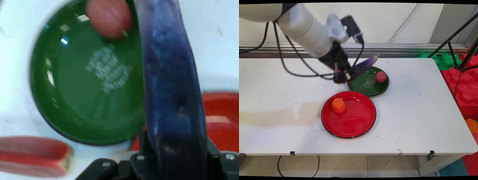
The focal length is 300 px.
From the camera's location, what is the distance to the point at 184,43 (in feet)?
0.523

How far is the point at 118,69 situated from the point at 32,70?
0.416 ft

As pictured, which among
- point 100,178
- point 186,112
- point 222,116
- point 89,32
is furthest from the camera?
point 89,32

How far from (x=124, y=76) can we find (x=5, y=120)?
0.651ft

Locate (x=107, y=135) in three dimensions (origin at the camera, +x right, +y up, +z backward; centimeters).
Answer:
(-1.6, -6.3, -41.8)

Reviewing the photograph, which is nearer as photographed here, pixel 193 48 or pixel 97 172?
pixel 97 172

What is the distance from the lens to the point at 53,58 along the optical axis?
0.468m

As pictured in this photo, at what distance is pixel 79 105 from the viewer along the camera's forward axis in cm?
45.0

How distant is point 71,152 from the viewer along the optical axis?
1.446ft

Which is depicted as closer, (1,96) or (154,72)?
(154,72)

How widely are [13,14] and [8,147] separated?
0.236 meters

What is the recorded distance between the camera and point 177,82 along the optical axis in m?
0.153

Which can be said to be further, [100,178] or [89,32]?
[89,32]

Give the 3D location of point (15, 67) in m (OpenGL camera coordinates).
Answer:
(-0.167, 0.036, -0.491)

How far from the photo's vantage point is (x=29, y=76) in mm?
449

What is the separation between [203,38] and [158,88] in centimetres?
30.3

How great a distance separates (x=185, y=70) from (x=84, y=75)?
1.037ft

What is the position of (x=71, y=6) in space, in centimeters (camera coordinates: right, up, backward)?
(-7.1, 12.3, -45.4)

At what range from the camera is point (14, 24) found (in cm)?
51.0

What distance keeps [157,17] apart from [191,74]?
3.5 cm

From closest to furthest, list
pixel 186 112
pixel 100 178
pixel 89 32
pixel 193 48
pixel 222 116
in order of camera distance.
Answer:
1. pixel 100 178
2. pixel 186 112
3. pixel 222 116
4. pixel 193 48
5. pixel 89 32

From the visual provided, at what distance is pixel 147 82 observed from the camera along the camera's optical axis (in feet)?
0.520

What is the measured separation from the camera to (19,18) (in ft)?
1.674
